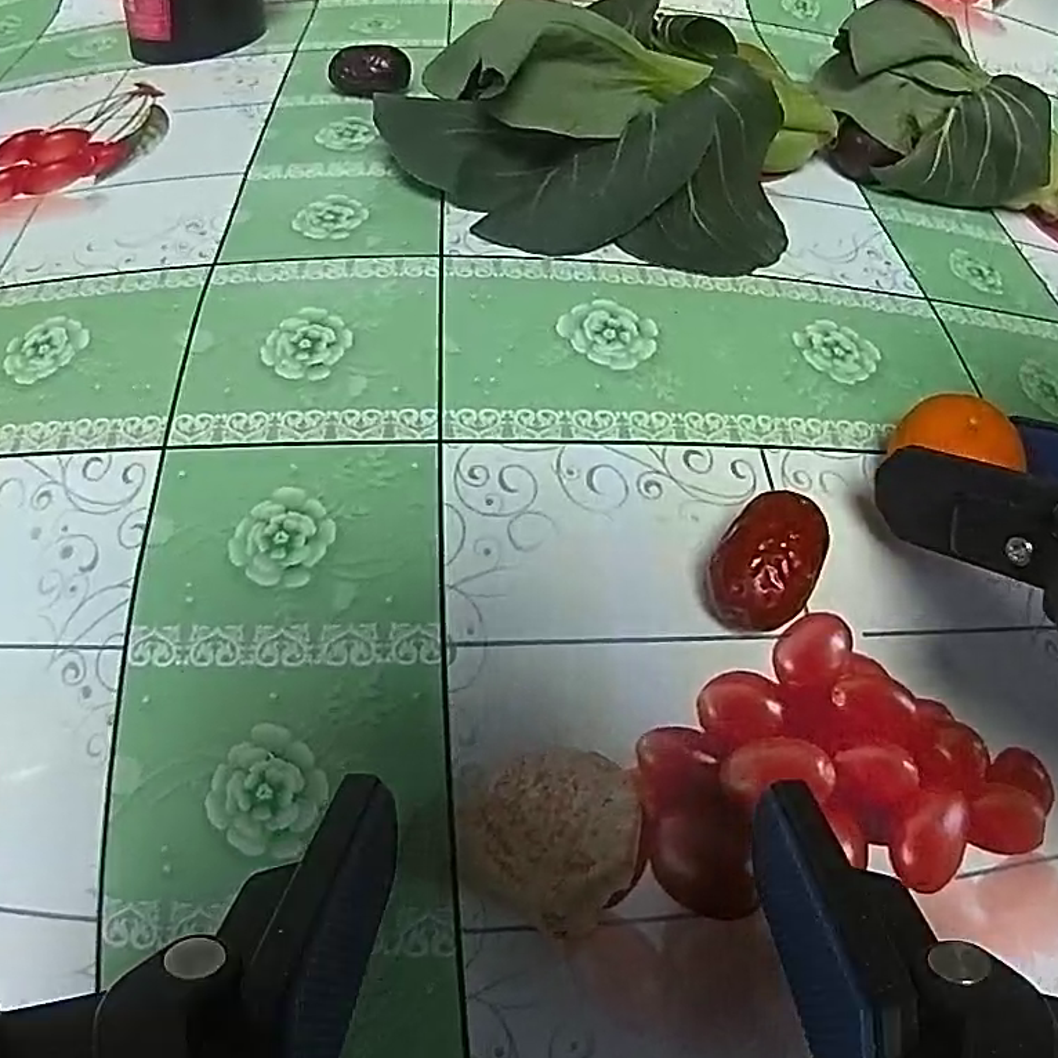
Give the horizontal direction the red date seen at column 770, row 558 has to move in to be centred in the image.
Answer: left
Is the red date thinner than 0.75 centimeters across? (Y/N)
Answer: N
